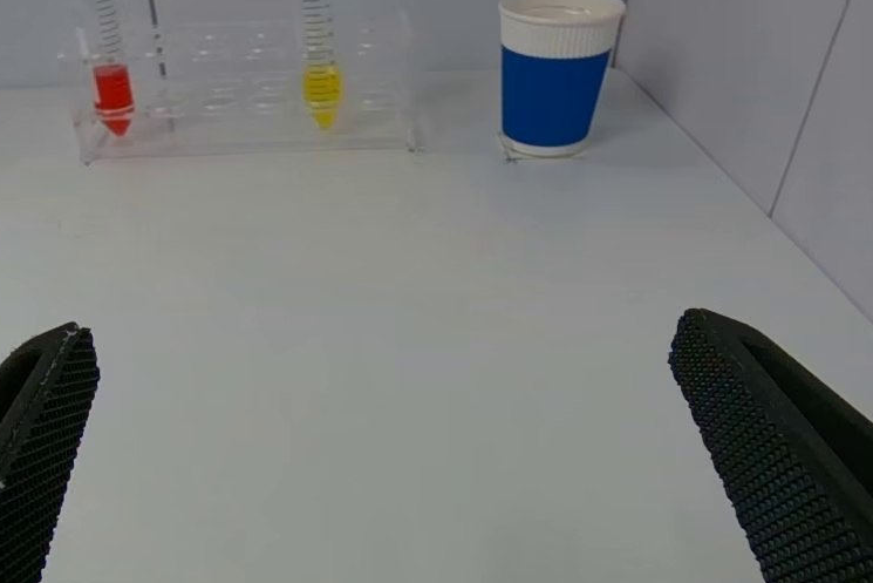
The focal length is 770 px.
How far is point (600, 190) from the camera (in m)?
0.478
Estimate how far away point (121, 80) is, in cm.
52.6
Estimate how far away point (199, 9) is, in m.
0.644
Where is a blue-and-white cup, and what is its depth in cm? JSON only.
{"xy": [561, 24], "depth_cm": 45.4}
